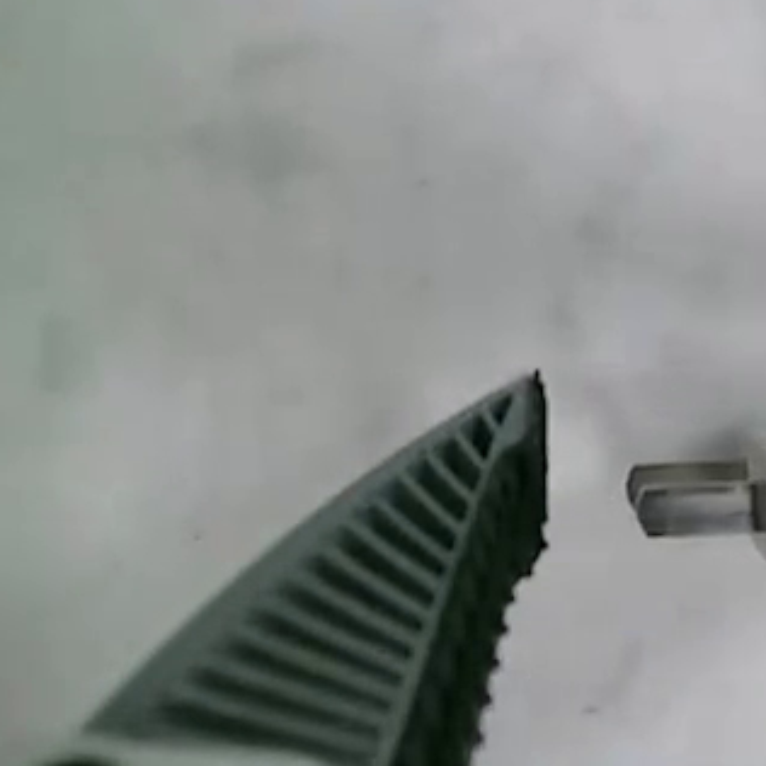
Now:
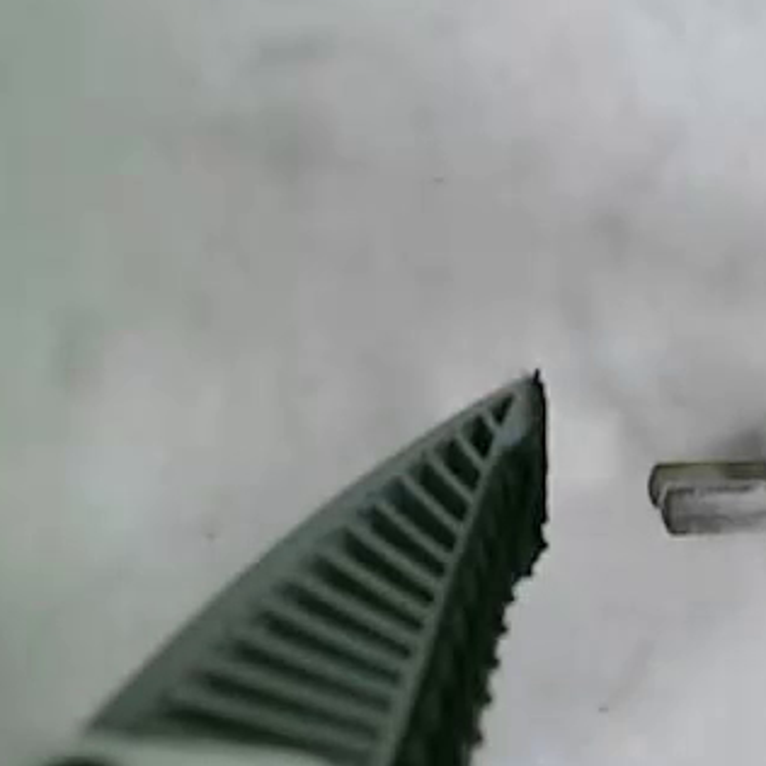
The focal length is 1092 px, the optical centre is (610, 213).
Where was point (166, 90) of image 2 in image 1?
[152, 99]
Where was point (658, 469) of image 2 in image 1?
[635, 470]
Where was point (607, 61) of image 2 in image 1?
[587, 65]
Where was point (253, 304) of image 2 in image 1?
[240, 309]
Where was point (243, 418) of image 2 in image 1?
[231, 422]
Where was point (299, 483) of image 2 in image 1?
[287, 487]
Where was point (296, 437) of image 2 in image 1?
[284, 441]
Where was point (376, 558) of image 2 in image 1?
on the gripper
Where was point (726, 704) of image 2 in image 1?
[713, 704]
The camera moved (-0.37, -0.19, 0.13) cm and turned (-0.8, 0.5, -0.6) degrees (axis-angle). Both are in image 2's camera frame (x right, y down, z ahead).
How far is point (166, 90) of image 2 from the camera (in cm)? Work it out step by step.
Match in image 1: (152, 99)
Lens distortion: small
Without the rotation = (152, 99) rotated by (0.8, -0.5, 0.6) degrees = (141, 78)
Disparity in x = 141 - 166 = -25 px
Pixels from centre = 141 - 610 = -469 px
Depth = (focal length · move right - pixels from centre · move ahead) / disparity = (1092 · (-0.37) - (-469) · 0.13) / (-25) = (-404.04 - (-60.97)) / (-25) = -343.07 / (-25) = 13.7 cm
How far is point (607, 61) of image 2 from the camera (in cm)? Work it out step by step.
Match in image 1: (587, 65)
Lens distortion: small
Without the rotation = (587, 65) rotated by (0.8, -0.5, 0.6) degrees = (579, 49)
Disparity in x = 579 - 607 = -28 px
Pixels from centre = 579 - 610 = -31 px
Depth = (focal length · move right - pixels from centre · move ahead) / disparity = (1092 · (-0.37) - (-31) · 0.13) / (-28) = (-404.04 - (-4.03)) / (-28) = -400.01 / (-28) = 14.3 cm
